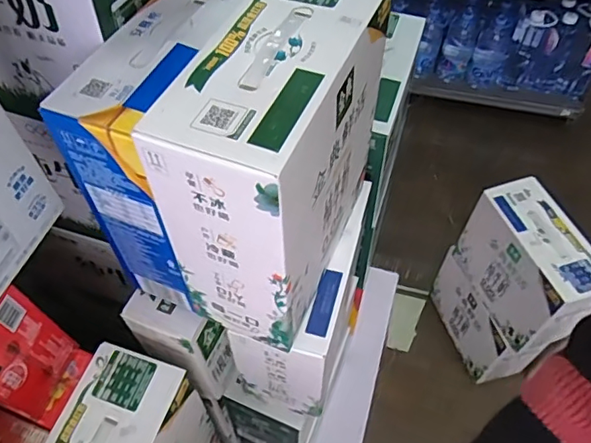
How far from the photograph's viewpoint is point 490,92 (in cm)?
173.2

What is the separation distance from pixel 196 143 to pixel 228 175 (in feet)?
0.108

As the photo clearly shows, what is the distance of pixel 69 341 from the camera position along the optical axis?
2.187 feet

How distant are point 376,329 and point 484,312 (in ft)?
0.844

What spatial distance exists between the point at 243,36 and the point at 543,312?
0.812 m

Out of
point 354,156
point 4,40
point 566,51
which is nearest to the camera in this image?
point 4,40

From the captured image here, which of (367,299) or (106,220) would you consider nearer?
(106,220)

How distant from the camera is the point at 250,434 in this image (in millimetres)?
941

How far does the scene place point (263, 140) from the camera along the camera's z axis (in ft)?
1.199

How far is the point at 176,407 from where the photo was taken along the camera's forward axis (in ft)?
2.073

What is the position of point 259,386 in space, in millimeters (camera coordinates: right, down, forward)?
(-51, 231, 745)

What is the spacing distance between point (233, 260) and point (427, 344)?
41.12 inches

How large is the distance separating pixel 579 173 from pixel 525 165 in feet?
0.483

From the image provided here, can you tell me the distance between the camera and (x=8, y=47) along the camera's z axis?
1.681 ft

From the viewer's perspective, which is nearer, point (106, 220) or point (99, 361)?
point (106, 220)

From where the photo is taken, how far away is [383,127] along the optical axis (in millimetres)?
695

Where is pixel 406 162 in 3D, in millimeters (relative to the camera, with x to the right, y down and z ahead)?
(364, -194, 1737)

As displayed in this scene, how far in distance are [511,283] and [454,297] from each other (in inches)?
9.85

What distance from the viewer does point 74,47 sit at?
0.481 meters

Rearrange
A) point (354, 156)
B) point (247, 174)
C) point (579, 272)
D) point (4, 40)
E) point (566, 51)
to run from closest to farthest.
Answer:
point (247, 174)
point (4, 40)
point (354, 156)
point (579, 272)
point (566, 51)

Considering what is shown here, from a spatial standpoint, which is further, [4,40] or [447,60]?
[447,60]

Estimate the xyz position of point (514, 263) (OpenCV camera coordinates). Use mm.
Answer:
(416, 79, 1032)

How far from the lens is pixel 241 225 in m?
0.414
